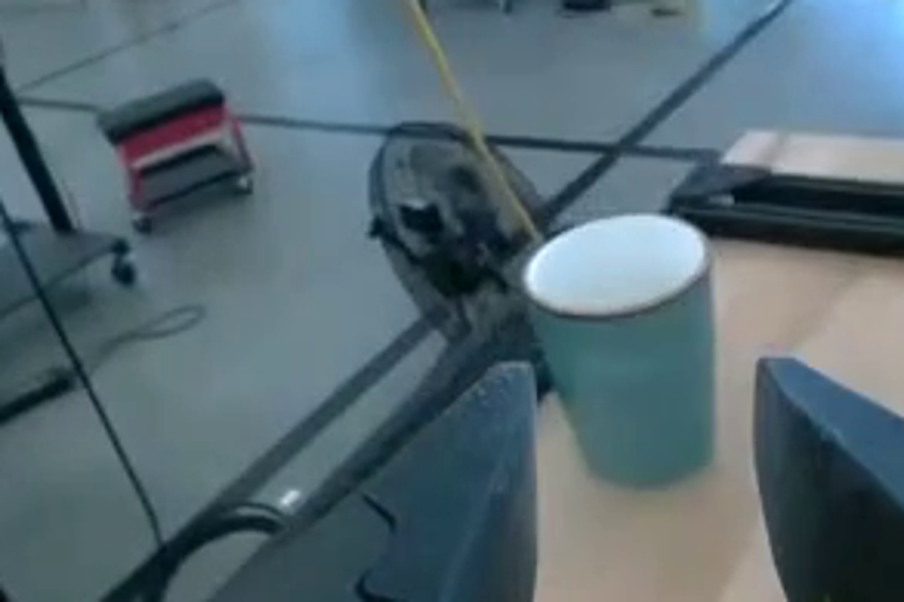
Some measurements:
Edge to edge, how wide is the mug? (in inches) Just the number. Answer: 3.2
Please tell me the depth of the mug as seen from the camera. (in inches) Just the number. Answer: 18.2
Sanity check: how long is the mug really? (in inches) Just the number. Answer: 5.4
